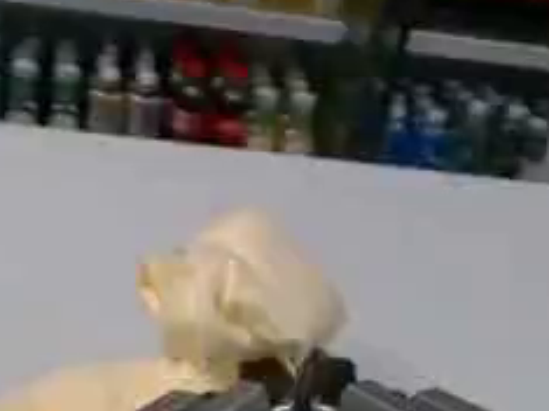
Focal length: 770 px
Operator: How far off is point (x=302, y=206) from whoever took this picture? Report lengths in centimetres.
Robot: 57.3 centimetres
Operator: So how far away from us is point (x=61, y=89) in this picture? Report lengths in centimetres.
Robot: 134.0 centimetres
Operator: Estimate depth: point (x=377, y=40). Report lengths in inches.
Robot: 51.3 inches
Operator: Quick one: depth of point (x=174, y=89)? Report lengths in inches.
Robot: 54.3 inches
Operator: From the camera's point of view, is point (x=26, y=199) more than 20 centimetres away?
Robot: yes
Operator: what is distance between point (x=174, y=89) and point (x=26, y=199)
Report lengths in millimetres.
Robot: 899 millimetres
